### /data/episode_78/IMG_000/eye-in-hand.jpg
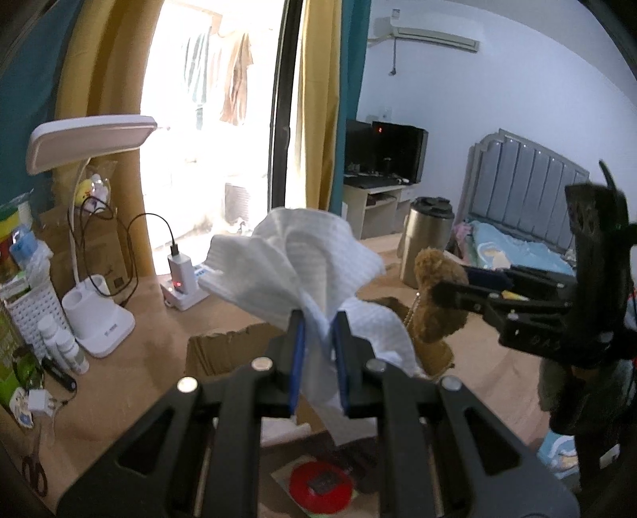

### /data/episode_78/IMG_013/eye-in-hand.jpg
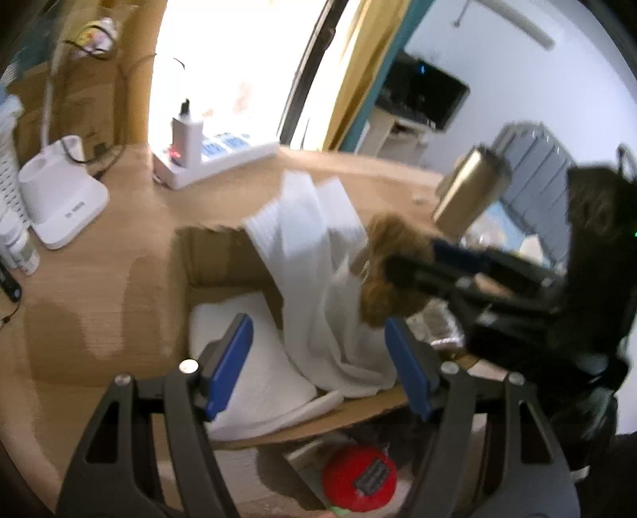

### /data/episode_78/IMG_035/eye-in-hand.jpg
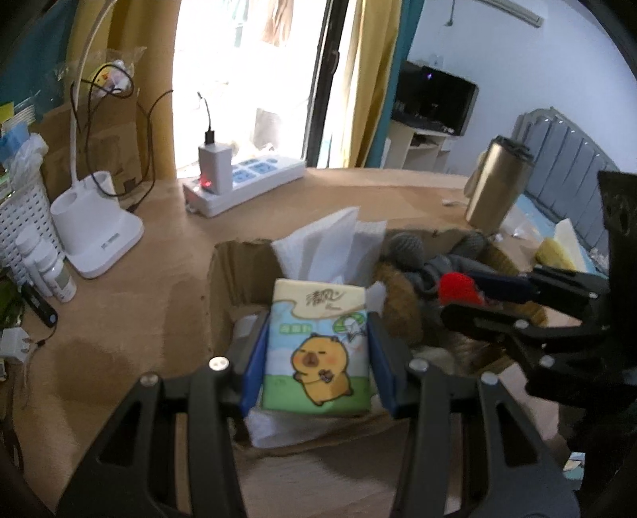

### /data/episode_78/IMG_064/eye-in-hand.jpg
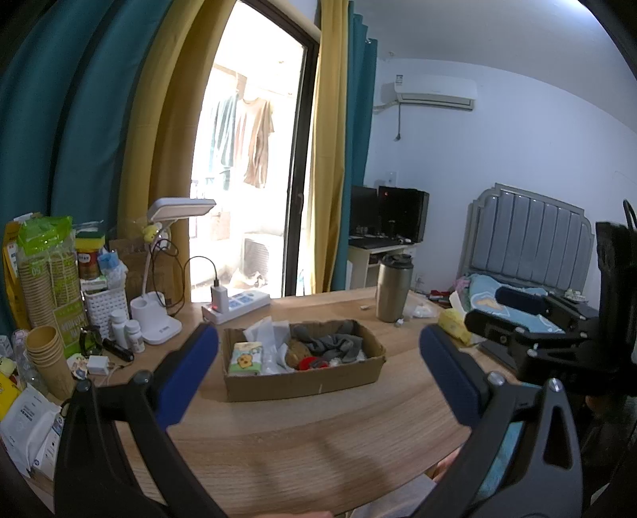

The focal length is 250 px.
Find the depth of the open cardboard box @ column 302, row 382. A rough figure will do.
The camera is 1 foot from the open cardboard box @ column 302, row 382.
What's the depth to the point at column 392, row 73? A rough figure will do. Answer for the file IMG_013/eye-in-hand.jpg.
Somewhere near 4 feet.
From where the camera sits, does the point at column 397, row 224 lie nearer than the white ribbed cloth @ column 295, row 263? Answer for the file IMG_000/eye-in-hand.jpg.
No
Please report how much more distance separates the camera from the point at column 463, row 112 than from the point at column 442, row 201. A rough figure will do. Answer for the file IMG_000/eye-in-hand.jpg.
Estimated 4 feet.
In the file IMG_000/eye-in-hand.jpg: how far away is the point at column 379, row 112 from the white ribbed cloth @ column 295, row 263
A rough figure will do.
Around 7 feet.
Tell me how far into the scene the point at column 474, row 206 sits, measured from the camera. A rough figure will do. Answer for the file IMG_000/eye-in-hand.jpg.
6 feet, roughly.
